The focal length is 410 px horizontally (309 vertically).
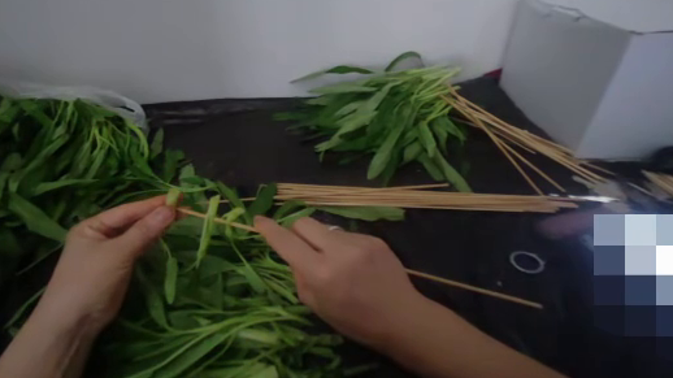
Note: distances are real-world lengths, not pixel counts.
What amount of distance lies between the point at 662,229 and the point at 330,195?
0.290 m

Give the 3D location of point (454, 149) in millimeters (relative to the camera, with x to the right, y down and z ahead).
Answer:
(153, -74, 577)

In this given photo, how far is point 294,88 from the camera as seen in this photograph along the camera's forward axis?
0.692 m

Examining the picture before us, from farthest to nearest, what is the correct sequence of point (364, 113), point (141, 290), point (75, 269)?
point (364, 113)
point (141, 290)
point (75, 269)

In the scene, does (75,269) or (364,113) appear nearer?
(75,269)

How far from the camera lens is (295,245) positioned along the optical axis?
0.314 metres

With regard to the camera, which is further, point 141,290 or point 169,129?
point 169,129

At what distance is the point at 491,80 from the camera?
0.719 m

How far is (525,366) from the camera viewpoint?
0.313 metres

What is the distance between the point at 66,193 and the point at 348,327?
14.41 inches

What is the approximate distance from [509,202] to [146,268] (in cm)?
37.6

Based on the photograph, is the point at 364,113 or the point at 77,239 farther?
the point at 364,113

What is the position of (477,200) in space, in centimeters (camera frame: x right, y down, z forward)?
(14.6, 1.0, 48.8)

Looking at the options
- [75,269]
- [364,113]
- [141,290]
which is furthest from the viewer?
[364,113]

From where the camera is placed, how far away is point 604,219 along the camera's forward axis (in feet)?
1.529

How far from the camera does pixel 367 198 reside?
488mm

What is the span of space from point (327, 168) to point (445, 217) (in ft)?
0.512

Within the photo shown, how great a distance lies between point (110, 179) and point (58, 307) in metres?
0.269

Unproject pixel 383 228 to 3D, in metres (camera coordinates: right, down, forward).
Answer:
(0.044, 0.049, 0.469)

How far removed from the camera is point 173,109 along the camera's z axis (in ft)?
2.206

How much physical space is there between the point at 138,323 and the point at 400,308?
0.632 feet

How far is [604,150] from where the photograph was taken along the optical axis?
0.554 metres

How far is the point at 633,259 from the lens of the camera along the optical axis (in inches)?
17.92
